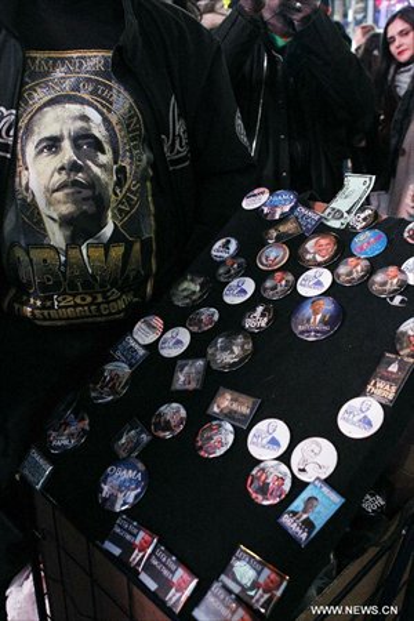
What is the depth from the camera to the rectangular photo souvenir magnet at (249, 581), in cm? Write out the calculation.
Opposite edges: (228, 563), (279, 599)
Real span parallel to the image plane ≈ 6.4 cm
Apparent span = sqrt((279 - 228)^2 + (599 - 563)^2) = 62 px
Focal length ≈ 600 px
Distance from the camera = focal length * real span / apparent span = 600 * 6.4 / 62 = 61.9 cm
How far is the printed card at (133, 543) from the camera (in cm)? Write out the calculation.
Opposite edges: (110, 531), (150, 555)
Real span parallel to the image plane ≈ 5.3 cm
Apparent span = sqrt((150 - 110)^2 + (555 - 531)^2) = 47 px
Distance from the camera = focal length * real span / apparent span = 600 * 5.3 / 47 = 67.7 cm
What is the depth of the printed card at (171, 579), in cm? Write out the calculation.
Opposite edges: (147, 559), (188, 598)
Real span parallel to the image plane ≈ 6.2 cm
Apparent span = sqrt((188 - 147)^2 + (598 - 559)^2) = 57 px
Distance from the camera = focal length * real span / apparent span = 600 * 6.2 / 57 = 65.3 cm
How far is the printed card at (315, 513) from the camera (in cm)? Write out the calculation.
Opposite edges: (332, 488), (289, 535)
Real span parallel to the image plane ≈ 6.5 cm
Apparent span = sqrt((332 - 289)^2 + (535 - 488)^2) = 64 px
Distance from the camera = focal length * real span / apparent span = 600 * 6.5 / 64 = 60.9 cm
